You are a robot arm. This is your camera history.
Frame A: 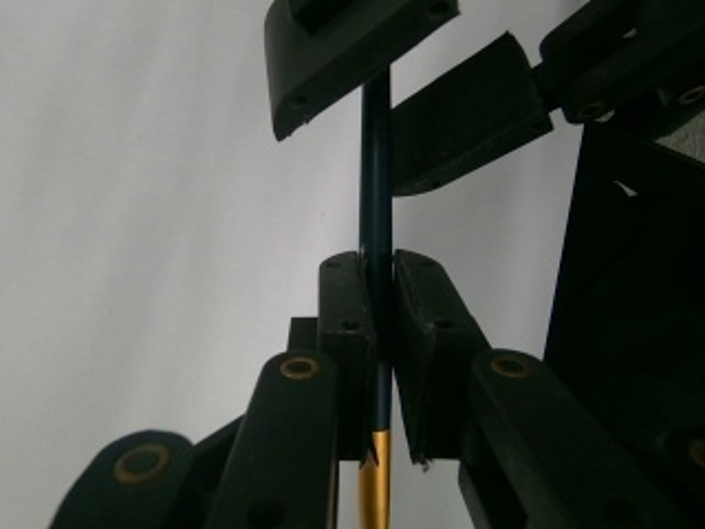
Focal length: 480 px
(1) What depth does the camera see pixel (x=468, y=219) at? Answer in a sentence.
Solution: The camera is separated from pixel (x=468, y=219) by 22.1 centimeters.
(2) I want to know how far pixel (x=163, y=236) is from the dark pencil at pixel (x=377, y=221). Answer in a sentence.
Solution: A straight line from pixel (x=163, y=236) to the dark pencil at pixel (x=377, y=221) would be 13.8 centimeters long.
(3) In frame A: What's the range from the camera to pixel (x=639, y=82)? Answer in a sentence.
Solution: The depth of pixel (x=639, y=82) is 10.0 centimeters.
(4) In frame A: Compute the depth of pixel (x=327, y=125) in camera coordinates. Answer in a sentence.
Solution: The depth of pixel (x=327, y=125) is 21.6 centimeters.
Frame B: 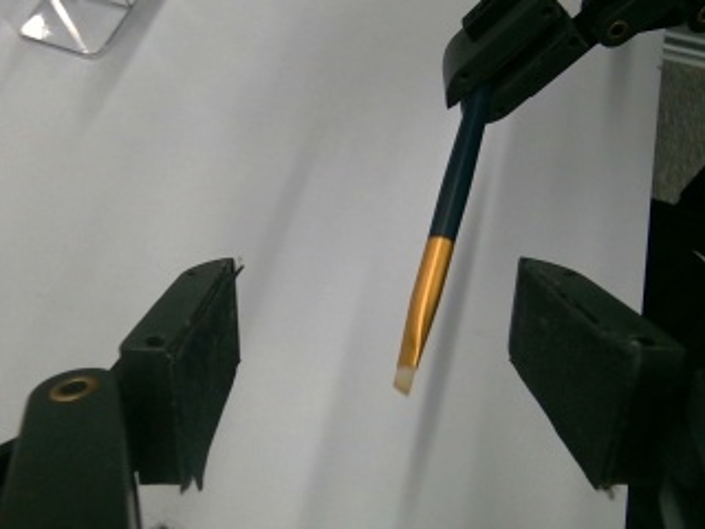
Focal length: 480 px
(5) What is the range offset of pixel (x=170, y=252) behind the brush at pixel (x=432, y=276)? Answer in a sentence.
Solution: Relative to the brush at pixel (x=432, y=276), pixel (x=170, y=252) is further back by 10.9 centimeters.
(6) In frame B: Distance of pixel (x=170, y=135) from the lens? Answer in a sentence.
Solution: Pixel (x=170, y=135) appears at a camera distance of 25.9 centimeters.
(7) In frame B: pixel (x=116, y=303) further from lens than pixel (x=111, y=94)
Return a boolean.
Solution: false
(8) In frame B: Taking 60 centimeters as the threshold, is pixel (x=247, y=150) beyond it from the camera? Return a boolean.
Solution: false
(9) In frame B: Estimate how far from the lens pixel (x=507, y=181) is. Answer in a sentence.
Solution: The distance from the camera to pixel (x=507, y=181) is 25.9 centimeters.
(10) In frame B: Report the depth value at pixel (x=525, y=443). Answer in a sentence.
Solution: The distance between the lens and pixel (x=525, y=443) is 21.3 centimeters.
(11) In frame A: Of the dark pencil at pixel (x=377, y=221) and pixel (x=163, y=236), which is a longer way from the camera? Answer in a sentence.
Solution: Between the dark pencil at pixel (x=377, y=221) and pixel (x=163, y=236), the greater distance from the camera belongs to pixel (x=163, y=236).
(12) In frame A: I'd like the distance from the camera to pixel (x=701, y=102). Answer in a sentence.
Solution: Relative to the camera, pixel (x=701, y=102) sits at a depth of 11.0 centimeters.
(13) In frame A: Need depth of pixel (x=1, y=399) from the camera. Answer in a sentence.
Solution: From the lens, pixel (x=1, y=399) is about 18.2 centimeters away.
